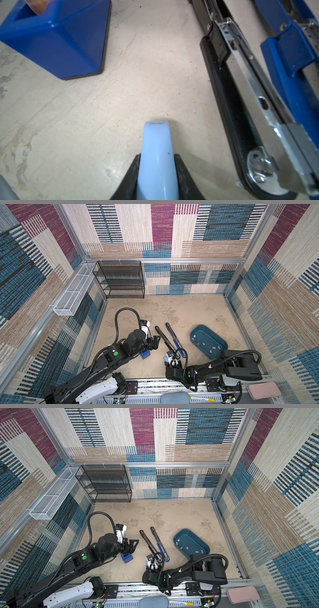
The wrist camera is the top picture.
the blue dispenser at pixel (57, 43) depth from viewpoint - 103 mm
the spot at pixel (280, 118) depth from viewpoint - 75 mm
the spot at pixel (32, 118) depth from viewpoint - 139 mm
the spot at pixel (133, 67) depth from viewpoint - 144 mm
